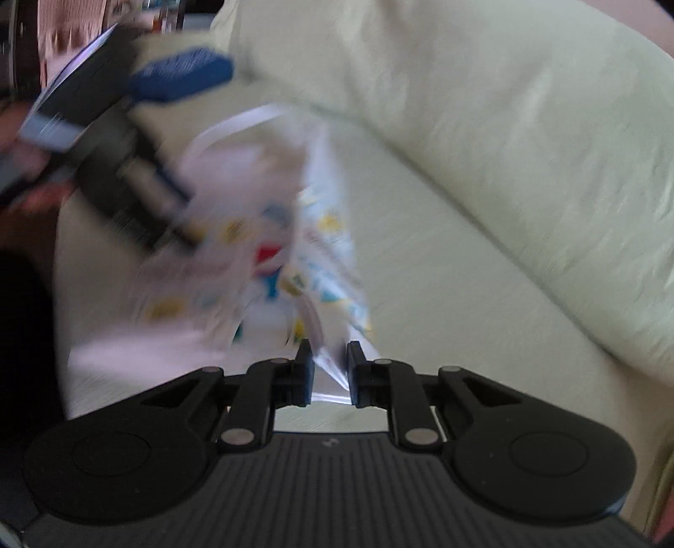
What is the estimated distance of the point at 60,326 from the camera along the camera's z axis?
0.205 meters

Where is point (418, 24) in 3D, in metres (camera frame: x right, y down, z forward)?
(0.155, -0.441, 0.408)

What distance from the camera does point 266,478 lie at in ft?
0.155

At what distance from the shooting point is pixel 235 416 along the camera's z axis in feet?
0.216

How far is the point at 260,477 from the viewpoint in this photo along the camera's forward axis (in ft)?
0.155

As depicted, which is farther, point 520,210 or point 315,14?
point 315,14

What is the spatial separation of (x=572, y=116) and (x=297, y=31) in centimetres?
63.7

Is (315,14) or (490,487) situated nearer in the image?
(490,487)

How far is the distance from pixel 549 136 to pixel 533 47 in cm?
13.7

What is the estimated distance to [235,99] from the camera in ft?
1.996

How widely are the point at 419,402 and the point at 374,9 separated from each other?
684 millimetres

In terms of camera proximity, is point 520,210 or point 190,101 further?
point 190,101

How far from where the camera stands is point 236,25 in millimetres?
761

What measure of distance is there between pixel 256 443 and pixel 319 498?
19mm

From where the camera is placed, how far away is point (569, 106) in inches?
11.07

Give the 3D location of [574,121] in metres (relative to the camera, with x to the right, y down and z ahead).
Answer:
(0.320, -0.203, 0.284)

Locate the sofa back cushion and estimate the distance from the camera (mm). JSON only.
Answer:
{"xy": [484, 105], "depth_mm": 380}

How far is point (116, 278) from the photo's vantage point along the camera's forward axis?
246 millimetres
